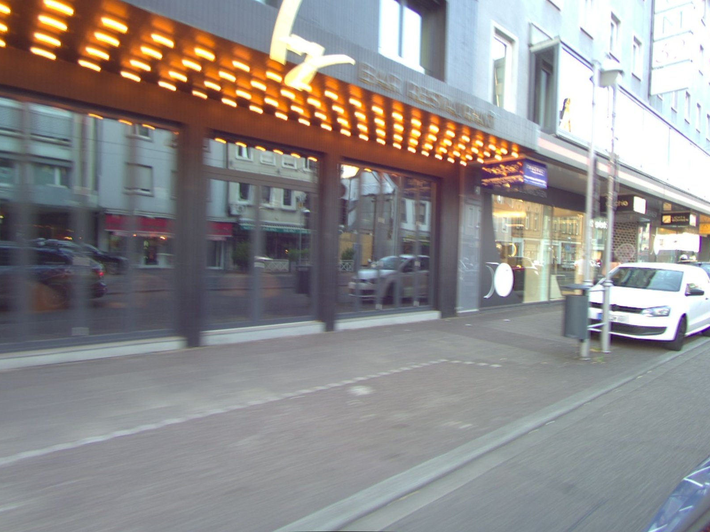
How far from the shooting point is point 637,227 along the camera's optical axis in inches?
724

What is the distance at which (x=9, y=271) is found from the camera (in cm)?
906

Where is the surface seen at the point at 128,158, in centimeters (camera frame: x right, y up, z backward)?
(-291, 134, -559)

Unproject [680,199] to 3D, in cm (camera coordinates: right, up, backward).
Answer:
(1155, 227, -1589)

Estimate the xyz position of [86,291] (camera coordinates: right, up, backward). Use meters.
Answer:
(-3.32, -0.31, -5.37)

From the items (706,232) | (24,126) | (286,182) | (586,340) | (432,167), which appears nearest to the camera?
(24,126)

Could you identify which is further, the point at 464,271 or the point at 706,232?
the point at 706,232

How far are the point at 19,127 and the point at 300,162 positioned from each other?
4054 mm

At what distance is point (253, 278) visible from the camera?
6855 millimetres

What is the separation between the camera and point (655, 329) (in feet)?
24.6

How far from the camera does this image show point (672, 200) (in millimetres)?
16033

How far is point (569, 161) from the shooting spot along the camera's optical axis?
9907 millimetres

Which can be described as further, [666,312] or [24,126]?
[666,312]

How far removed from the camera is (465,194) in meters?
10.2

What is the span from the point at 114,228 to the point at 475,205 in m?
7.75

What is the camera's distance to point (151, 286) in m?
6.12

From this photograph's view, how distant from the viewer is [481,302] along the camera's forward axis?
10881mm

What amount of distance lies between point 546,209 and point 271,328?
32.3 feet

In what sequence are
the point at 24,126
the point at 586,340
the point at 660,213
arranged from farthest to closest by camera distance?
the point at 660,213, the point at 586,340, the point at 24,126

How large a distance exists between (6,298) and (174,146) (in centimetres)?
665

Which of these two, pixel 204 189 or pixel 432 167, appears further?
pixel 432 167

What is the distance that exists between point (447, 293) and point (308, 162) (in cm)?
429

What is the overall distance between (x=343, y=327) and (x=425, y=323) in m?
1.85
